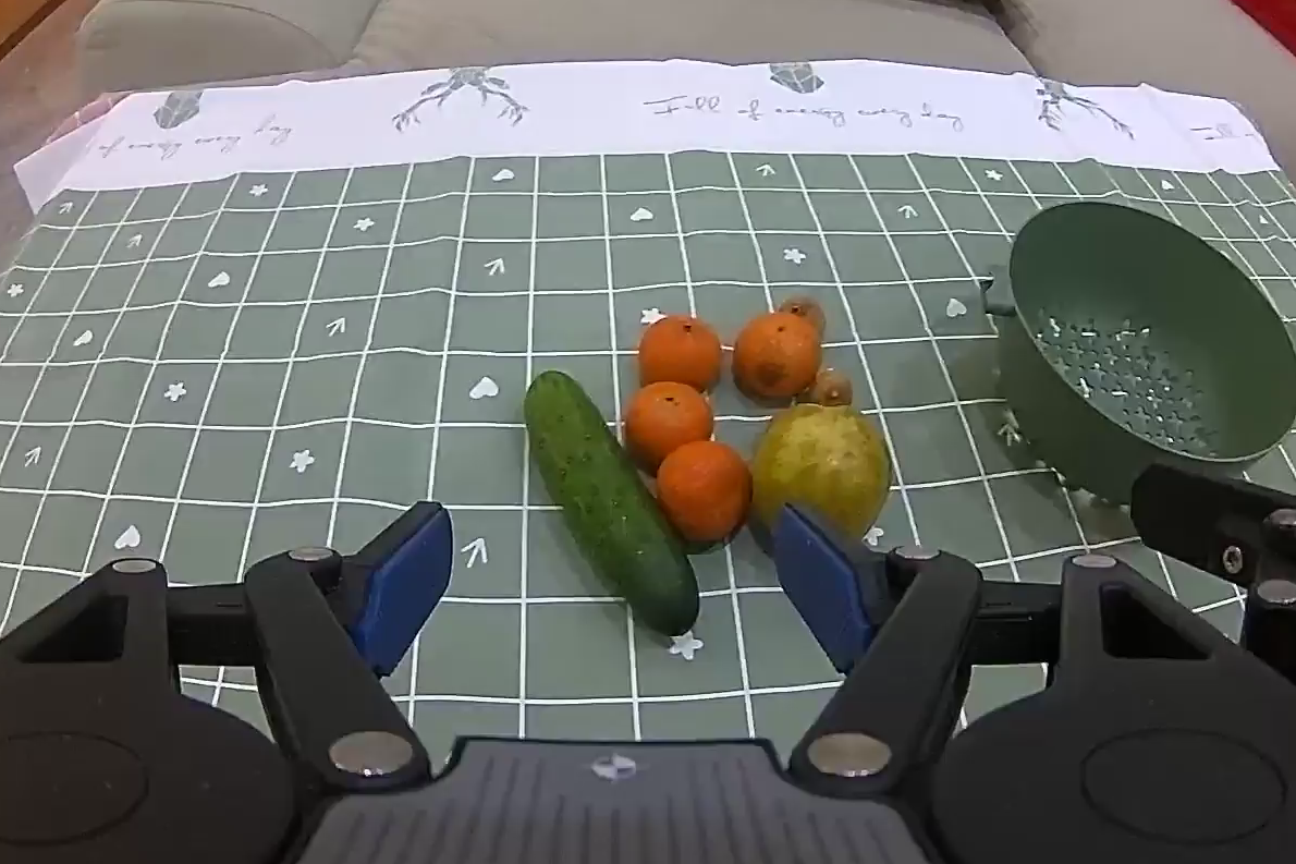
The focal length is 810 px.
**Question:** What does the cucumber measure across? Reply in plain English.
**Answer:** From the image, the width of the cucumber is estimated at 40 mm.

